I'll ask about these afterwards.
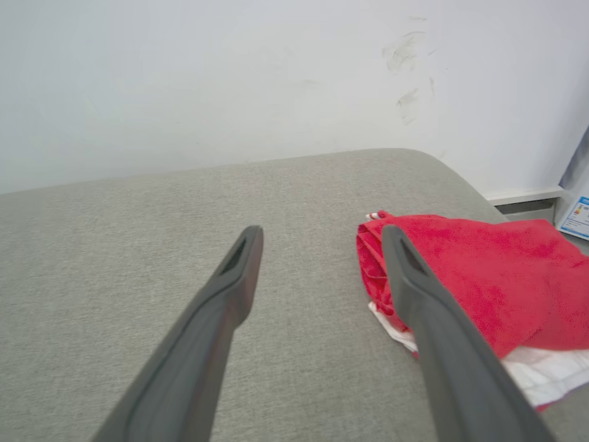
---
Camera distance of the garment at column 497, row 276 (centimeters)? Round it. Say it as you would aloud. twenty-three centimetres
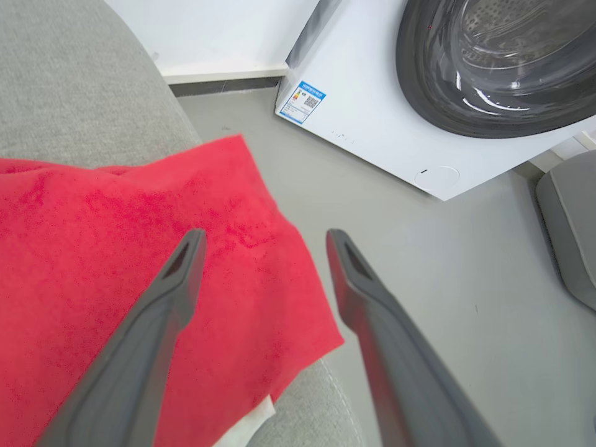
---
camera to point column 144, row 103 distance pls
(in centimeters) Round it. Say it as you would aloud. twenty-one centimetres
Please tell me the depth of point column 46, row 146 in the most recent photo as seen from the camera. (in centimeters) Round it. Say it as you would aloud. fifteen centimetres
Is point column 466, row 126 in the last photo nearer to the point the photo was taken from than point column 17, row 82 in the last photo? nope
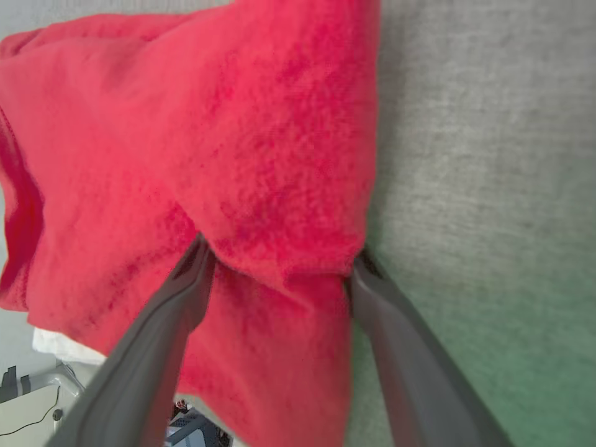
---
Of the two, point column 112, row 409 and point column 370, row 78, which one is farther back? point column 370, row 78
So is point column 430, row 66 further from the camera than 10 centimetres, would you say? nope
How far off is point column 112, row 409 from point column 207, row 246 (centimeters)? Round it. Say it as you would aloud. five centimetres
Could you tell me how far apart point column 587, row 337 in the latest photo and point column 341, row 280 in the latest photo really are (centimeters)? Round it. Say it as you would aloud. six centimetres
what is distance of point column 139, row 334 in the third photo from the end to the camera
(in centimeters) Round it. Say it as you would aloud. twenty-four centimetres
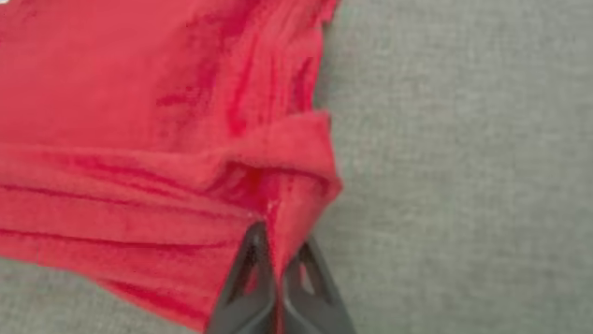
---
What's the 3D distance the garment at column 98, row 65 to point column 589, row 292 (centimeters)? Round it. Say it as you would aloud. eighteen centimetres
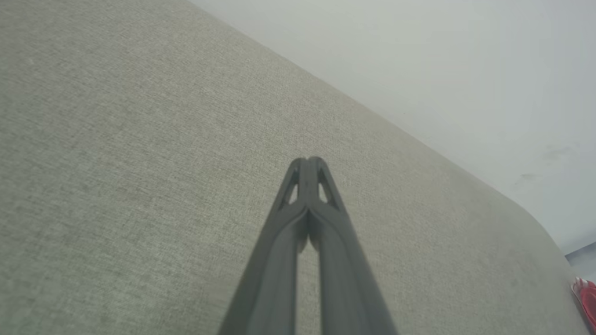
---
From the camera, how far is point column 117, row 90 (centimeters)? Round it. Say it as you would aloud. twenty-two centimetres
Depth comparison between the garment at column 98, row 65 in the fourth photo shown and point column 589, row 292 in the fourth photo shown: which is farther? the garment at column 98, row 65 in the fourth photo shown
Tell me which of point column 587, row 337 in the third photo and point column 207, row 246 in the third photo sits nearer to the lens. point column 587, row 337 in the third photo
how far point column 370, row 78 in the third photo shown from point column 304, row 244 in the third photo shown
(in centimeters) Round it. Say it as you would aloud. four centimetres
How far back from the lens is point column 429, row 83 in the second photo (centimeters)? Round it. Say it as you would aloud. sixty-one centimetres
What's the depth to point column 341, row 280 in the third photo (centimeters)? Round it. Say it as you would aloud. nine centimetres
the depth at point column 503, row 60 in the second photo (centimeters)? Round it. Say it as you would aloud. fifty-seven centimetres
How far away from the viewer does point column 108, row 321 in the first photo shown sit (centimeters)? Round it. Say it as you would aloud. twenty-five centimetres
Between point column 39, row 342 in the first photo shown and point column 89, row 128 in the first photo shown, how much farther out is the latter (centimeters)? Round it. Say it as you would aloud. thirty-five centimetres
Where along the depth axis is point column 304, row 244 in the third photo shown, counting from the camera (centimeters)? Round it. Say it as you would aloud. eight centimetres
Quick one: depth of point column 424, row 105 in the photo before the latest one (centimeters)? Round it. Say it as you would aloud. seventeen centimetres
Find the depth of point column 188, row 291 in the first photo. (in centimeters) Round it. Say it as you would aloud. twenty-seven centimetres
